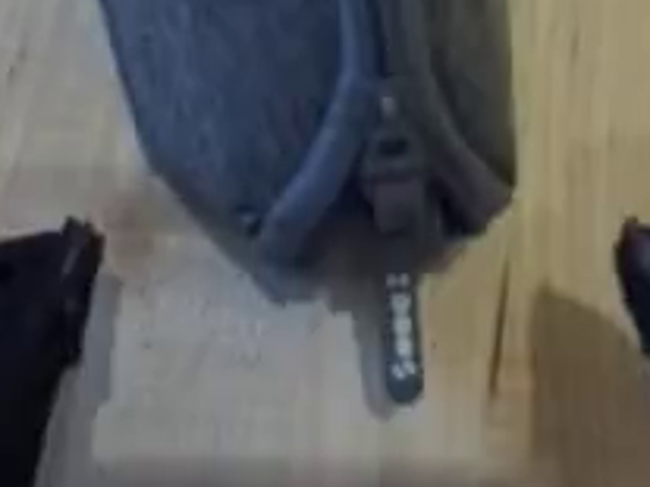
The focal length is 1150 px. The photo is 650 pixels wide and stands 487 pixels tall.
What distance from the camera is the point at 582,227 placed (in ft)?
0.878

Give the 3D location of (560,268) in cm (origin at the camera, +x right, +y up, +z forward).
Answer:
(5.5, -0.6, 26.6)

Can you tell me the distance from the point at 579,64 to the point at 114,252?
0.118m

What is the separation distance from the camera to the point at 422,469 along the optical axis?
0.841ft

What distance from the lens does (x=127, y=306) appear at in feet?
0.825

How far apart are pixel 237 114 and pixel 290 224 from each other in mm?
22

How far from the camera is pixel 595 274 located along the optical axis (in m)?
0.267

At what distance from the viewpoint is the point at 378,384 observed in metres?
0.257

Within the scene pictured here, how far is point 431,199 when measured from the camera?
19.9cm

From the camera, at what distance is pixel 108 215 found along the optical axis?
25.3 cm

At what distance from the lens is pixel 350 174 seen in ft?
0.629

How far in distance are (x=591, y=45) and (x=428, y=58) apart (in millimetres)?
103

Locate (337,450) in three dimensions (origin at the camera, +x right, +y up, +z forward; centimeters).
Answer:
(0.3, -4.5, 25.4)

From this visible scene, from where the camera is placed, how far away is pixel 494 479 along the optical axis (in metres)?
0.258

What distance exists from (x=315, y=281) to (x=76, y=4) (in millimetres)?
82

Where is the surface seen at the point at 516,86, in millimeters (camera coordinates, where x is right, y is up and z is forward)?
(45, 37, 269)

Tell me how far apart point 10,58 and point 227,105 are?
7.4 cm
